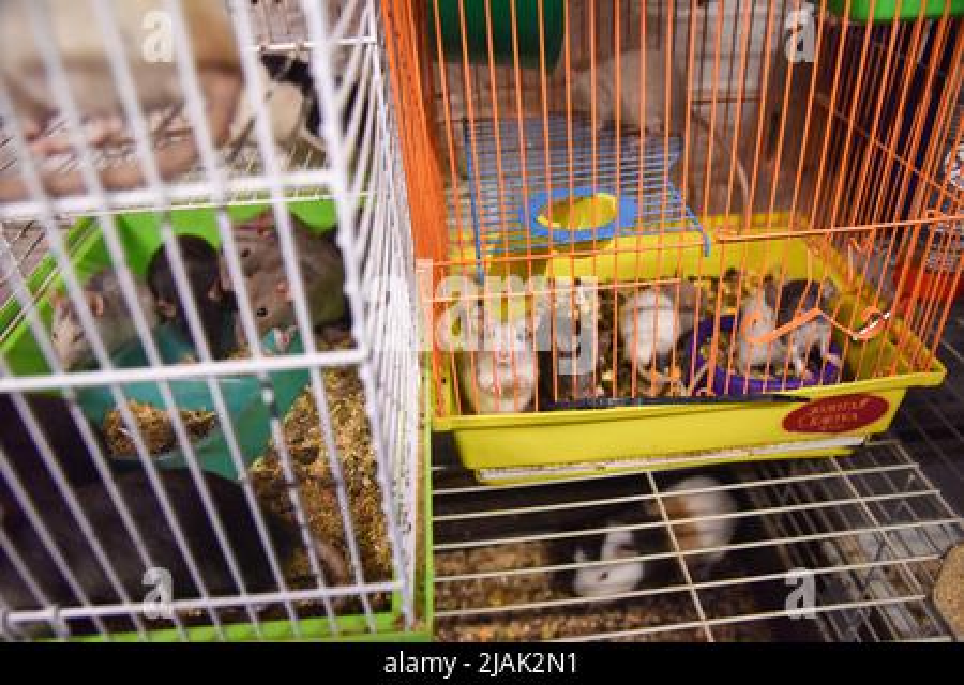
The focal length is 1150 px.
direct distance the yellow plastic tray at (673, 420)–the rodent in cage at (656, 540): 14.1 cm
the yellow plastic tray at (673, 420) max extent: 35.1 cm
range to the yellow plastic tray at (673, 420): 79.3 cm
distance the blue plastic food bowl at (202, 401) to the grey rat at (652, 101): 44.0 cm
